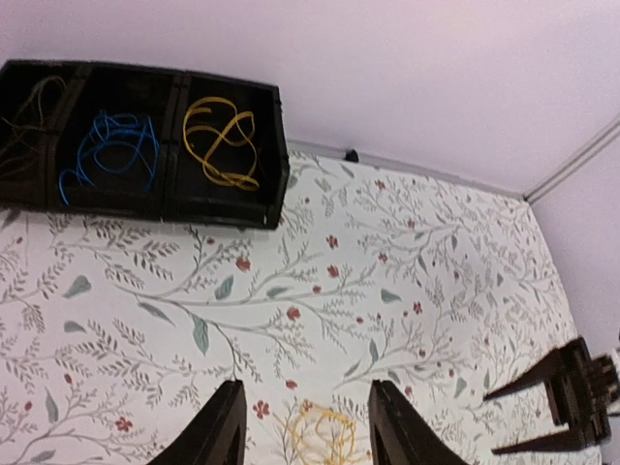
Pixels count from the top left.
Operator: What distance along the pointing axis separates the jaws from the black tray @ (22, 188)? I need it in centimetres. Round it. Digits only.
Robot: 17
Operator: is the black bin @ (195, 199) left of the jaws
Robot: yes
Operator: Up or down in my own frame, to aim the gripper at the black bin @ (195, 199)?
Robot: down
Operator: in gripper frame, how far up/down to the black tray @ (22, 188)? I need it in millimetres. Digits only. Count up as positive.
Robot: 20
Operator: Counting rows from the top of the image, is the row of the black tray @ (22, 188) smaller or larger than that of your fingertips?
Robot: smaller
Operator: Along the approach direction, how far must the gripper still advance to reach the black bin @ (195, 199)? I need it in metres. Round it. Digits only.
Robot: 0.23
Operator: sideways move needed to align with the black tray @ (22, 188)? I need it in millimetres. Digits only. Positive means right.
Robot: -277
